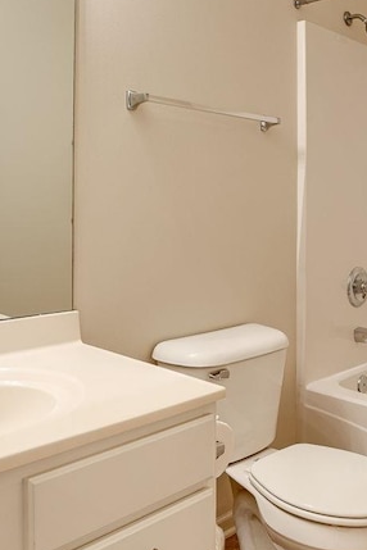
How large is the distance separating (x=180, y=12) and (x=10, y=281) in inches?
37.8

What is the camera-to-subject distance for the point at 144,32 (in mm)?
1658

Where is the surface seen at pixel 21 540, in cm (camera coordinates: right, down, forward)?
(-24, 38, 94)

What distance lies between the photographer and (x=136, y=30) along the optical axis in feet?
5.37

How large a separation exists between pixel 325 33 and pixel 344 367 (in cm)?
135

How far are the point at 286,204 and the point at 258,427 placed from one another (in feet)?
2.65

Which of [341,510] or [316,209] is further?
[316,209]

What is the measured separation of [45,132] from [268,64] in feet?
3.18

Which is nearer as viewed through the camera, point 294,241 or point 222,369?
point 222,369

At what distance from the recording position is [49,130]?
1.47 metres

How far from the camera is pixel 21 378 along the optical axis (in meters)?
1.28

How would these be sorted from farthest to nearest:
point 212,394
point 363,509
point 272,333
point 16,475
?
point 272,333 → point 363,509 → point 212,394 → point 16,475

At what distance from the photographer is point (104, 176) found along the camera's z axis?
1.61 m

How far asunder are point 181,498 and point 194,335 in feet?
2.49

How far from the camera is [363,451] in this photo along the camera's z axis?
215cm

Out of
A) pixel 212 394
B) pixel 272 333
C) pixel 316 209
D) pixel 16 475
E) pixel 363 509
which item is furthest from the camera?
pixel 316 209

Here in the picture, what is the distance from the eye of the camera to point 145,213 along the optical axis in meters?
1.73

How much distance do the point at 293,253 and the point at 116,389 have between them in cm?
124

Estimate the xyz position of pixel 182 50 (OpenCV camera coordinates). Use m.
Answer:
(0.00, -0.70, 1.77)

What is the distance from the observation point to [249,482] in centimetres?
176

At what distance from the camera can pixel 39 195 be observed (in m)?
1.48

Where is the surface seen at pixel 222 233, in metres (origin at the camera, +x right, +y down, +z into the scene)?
(0.13, -0.14, 1.97)

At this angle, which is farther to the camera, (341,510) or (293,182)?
(293,182)
